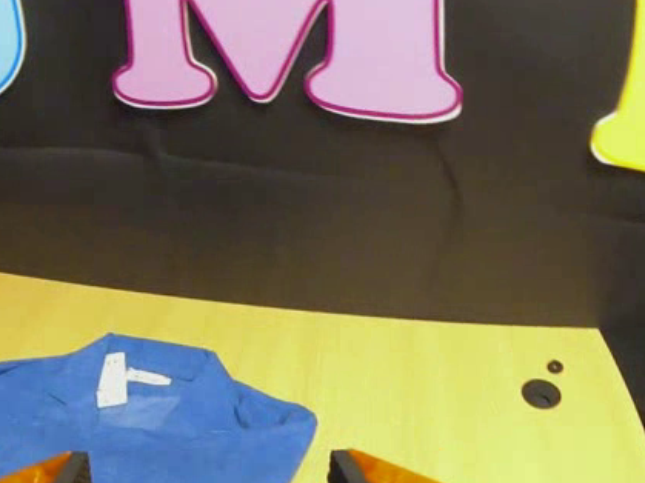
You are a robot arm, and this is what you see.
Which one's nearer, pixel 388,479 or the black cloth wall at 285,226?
Pixel 388,479 is closer.
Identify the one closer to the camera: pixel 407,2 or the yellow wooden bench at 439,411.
Pixel 407,2, it seems.
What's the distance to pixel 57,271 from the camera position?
I'd say 26.6 inches.
